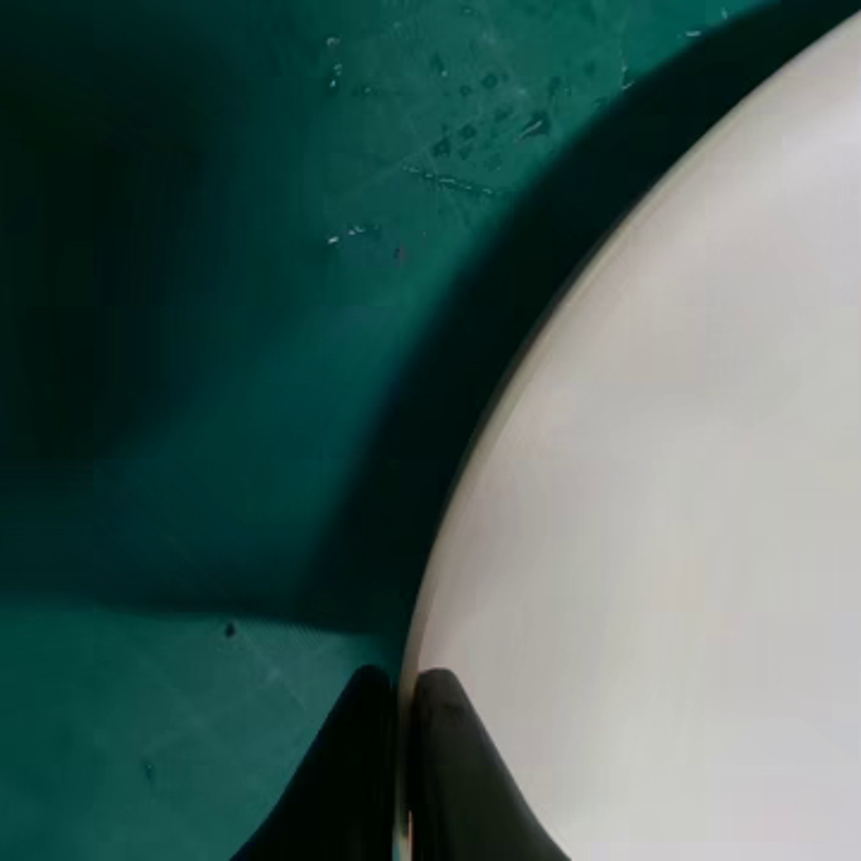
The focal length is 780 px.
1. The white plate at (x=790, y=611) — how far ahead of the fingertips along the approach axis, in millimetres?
23 mm
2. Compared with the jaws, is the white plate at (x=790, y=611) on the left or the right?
right
